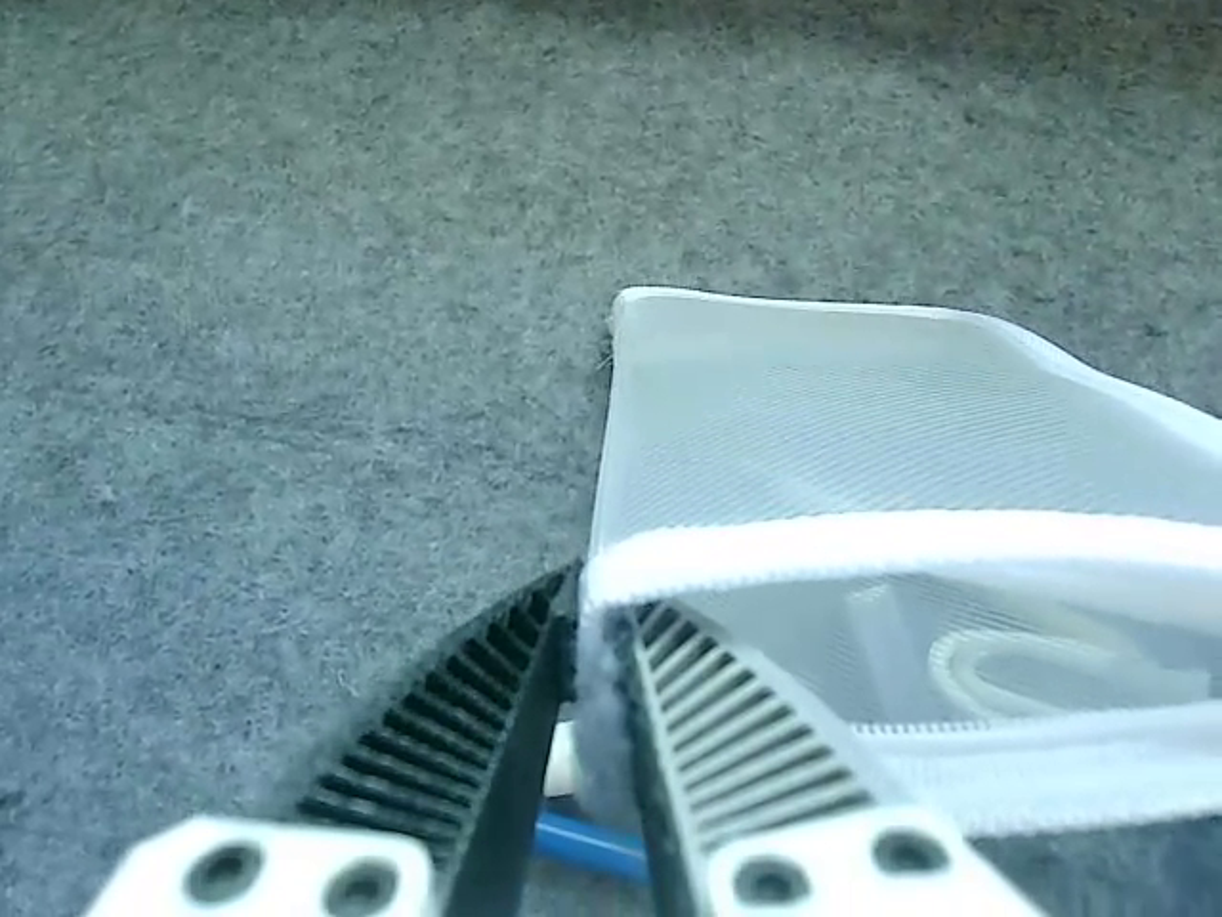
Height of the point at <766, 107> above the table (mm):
0
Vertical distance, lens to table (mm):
277
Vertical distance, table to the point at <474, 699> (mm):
173
